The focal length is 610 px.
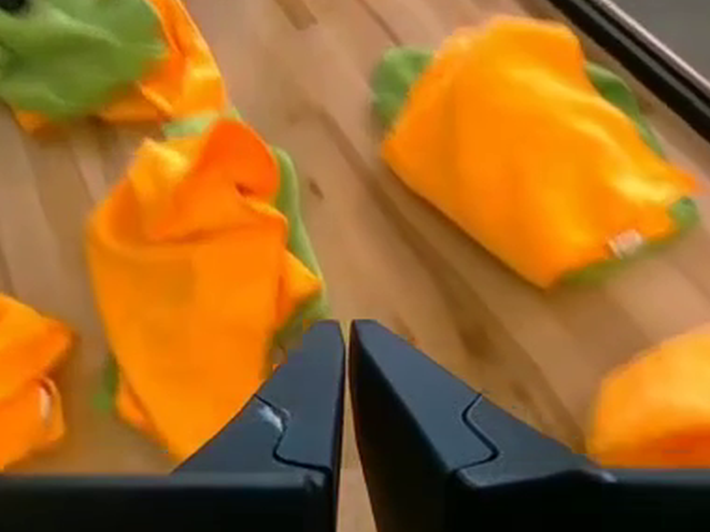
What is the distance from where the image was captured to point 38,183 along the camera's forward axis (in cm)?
52.8

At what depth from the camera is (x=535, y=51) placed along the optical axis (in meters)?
0.473

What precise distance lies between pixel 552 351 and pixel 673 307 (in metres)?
0.088

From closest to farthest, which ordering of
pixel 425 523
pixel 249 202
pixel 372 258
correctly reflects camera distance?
pixel 425 523, pixel 249 202, pixel 372 258

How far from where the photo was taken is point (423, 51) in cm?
55.1

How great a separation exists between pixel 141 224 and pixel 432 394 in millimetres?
384

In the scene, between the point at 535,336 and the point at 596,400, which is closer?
the point at 596,400

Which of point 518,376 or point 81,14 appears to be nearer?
point 518,376

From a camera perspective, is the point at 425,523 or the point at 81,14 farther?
the point at 81,14

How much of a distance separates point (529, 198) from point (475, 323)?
0.094 metres

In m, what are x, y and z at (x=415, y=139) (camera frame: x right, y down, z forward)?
(0.044, -0.095, 0.458)

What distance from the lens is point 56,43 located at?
0.545m

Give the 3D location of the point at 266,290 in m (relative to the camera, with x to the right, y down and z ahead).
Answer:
(-0.061, 0.016, 0.413)

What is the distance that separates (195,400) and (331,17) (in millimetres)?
390

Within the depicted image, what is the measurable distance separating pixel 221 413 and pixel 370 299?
13.4cm

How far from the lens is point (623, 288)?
44.1 centimetres

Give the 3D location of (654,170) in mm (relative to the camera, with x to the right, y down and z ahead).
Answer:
(208, -67, 442)

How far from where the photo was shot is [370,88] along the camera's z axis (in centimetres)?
54.0

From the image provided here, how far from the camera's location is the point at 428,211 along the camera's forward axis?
1.573ft

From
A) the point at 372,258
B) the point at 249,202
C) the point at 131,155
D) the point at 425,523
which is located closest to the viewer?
the point at 425,523

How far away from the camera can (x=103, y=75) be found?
54.0 centimetres

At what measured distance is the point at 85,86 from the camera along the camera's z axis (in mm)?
543

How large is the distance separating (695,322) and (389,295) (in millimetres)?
204
